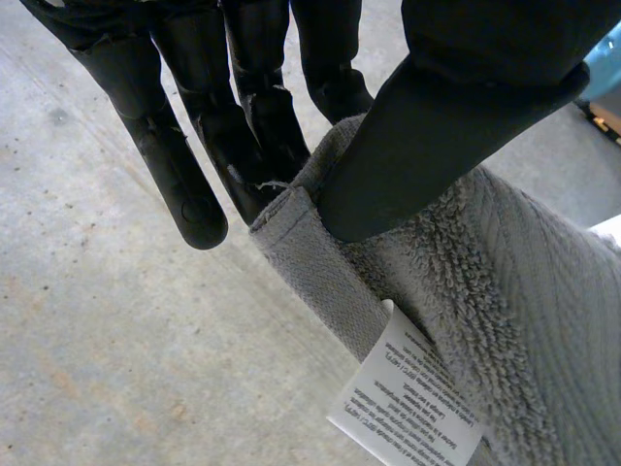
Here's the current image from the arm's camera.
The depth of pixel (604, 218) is 1.11 meters.
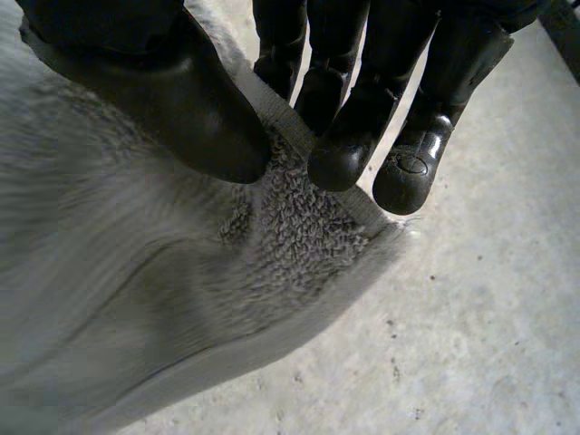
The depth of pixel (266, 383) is 0.51 meters.
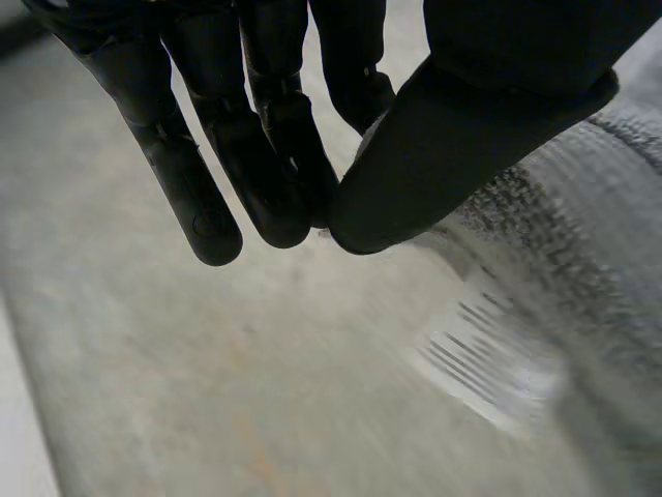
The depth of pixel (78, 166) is 0.79 meters.
